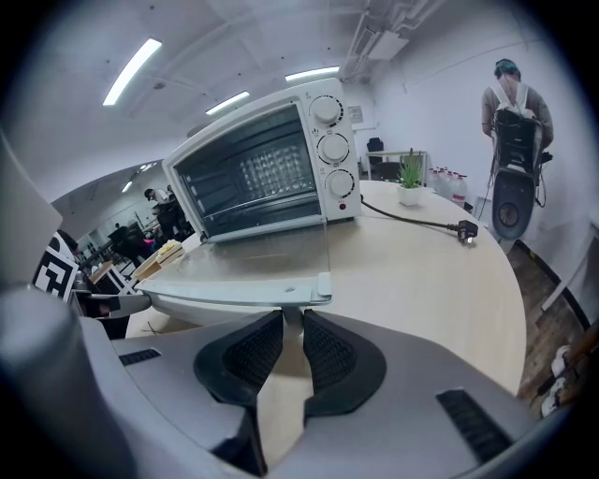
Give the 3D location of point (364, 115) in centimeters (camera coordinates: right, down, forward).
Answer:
(209.0, -386.3, 325.4)

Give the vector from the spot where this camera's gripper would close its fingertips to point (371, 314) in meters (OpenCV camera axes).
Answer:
(0.084, 0.024, 0.020)

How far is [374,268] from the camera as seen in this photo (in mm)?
175

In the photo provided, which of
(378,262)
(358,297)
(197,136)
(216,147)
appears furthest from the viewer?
(216,147)

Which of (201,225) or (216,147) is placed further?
(201,225)

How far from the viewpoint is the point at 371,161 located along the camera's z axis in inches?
133.82

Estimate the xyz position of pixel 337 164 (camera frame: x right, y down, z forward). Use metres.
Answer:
(0.069, -0.129, 0.217)

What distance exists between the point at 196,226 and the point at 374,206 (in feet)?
1.556

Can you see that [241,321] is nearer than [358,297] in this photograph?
Yes

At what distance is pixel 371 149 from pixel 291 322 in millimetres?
5117

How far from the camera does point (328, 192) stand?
9.71 inches

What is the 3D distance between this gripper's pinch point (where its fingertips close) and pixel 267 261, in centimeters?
15.7

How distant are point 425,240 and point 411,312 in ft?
0.461

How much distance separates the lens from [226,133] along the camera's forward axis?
0.214 metres

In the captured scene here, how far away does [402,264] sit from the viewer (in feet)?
0.539

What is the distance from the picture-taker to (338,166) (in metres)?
0.218

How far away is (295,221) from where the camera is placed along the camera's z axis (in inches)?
11.80

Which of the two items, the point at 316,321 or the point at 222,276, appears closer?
the point at 316,321

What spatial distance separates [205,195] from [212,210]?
5.1 cm

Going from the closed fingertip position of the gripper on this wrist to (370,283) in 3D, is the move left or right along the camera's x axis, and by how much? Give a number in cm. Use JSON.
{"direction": "right", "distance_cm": 9.7}

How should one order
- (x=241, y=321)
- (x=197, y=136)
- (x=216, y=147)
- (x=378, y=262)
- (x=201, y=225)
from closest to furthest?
(x=241, y=321) < (x=378, y=262) < (x=197, y=136) < (x=216, y=147) < (x=201, y=225)

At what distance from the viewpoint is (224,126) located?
7.85 inches

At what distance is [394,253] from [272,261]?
0.659ft

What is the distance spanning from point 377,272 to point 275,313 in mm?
141

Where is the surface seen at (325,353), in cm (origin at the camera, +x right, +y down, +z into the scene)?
(1.8, 7.1, 7.4)

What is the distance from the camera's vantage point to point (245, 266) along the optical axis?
0.848ft

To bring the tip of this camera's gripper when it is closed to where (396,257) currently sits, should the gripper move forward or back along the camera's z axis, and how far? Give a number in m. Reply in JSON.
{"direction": "forward", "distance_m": 0.071}
